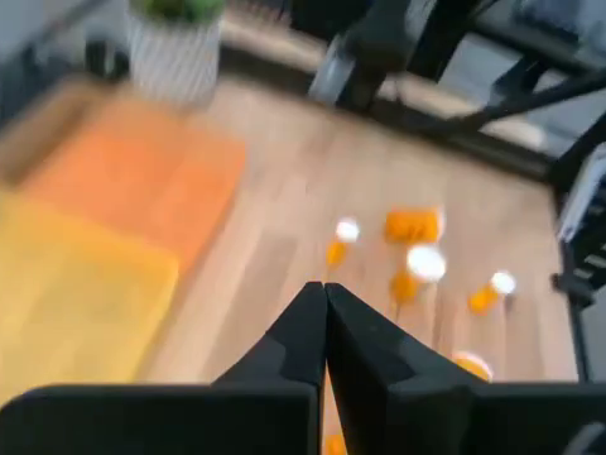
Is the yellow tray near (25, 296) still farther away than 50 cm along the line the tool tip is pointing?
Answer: No.
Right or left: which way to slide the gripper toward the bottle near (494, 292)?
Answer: Right.
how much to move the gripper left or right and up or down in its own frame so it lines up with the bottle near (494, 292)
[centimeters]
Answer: 23 cm to the right, then 17 cm down.
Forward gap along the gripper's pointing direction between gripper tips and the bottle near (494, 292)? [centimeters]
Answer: Approximately 33 cm.
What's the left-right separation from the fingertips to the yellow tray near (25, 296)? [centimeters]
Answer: 28 cm to the left.
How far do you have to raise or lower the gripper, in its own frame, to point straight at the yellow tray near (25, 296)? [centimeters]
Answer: 15 cm down.
